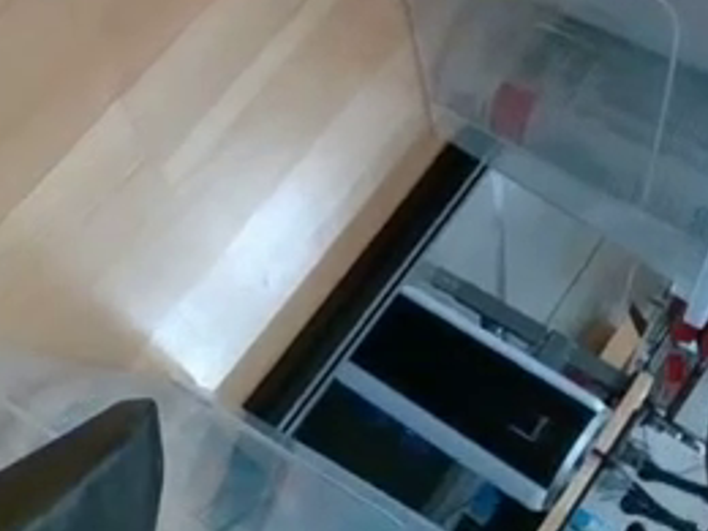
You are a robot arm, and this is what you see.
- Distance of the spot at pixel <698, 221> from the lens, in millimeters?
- 308 millimeters
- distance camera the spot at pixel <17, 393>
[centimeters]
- 26 centimeters
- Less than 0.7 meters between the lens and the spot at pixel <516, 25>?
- yes
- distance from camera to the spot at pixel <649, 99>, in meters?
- 0.29 meters
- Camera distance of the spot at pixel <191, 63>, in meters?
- 0.26 meters
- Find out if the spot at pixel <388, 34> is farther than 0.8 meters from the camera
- no
